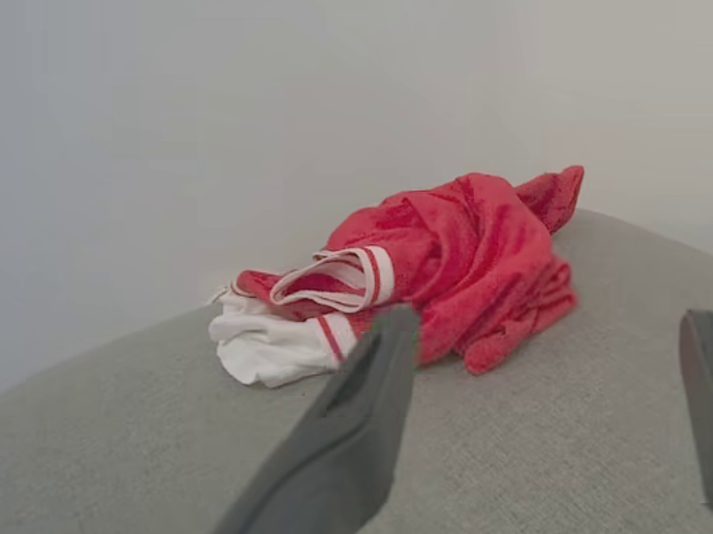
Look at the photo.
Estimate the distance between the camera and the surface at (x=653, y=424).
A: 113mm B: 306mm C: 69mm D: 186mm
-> B
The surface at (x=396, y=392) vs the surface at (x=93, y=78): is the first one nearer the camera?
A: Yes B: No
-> A
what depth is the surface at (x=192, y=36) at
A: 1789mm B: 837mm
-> B
